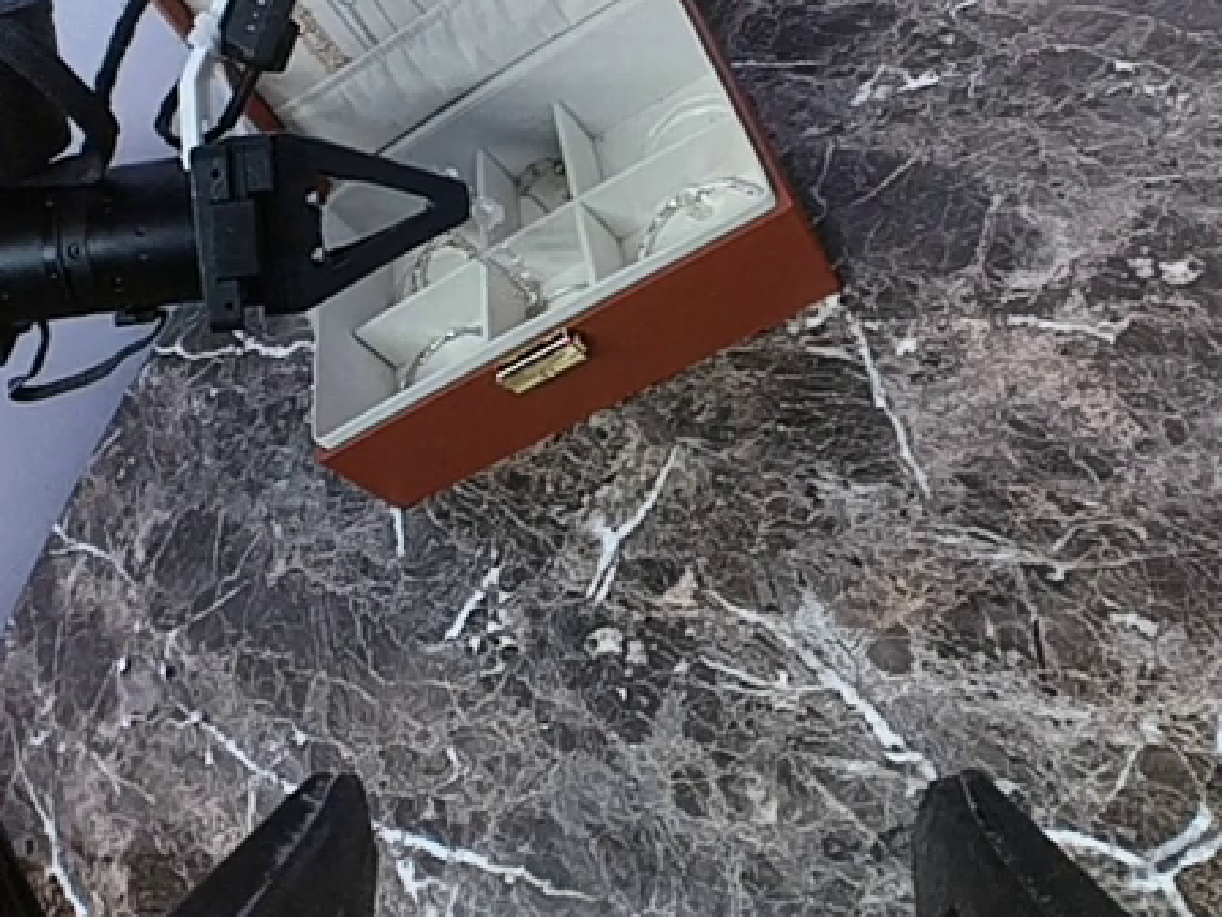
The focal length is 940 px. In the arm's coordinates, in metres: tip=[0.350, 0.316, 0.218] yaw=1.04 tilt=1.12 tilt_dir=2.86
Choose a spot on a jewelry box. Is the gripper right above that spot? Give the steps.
Jewelry box: at (505, 36)
Spot straight below the gripper: (957, 868)
Gap right in the image ≈ -0.144 m
Gap up in the image ≈ 0.387 m
Image right, in the arm's axes = (cos(yaw), sin(yaw)) = (cos(1.04), sin(1.04)) = (0.506, 0.862)
Image up, in the arm's axes = (-sin(yaw), cos(yaw)) = (-0.862, 0.506)
Move = gap right × image right + gap up × image up = -0.144 × (0.506, 0.862) + 0.387 × (-0.862, 0.506) = (-0.406, 0.072) m
Target = tip + move = (0.350, 0.316) + (-0.406, 0.072) = (-0.056, 0.388) m
Distance to move = √((-0.406)² + 0.072²) = 0.412 m
Lined up (within 0.02 m)? 0.412 ≥ 0.02, so no
